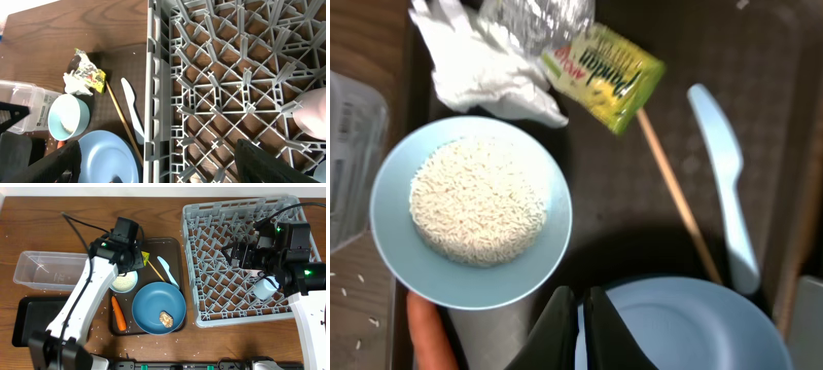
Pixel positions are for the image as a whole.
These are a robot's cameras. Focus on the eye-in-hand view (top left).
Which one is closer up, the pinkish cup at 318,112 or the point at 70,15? The pinkish cup at 318,112
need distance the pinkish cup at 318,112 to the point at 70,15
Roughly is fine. 0.71m
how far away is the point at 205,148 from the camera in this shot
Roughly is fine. 0.34m
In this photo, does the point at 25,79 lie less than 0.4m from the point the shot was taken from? No
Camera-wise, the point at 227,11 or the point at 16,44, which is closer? The point at 227,11
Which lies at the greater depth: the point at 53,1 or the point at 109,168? The point at 53,1
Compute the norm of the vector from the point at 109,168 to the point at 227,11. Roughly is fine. 0.44m
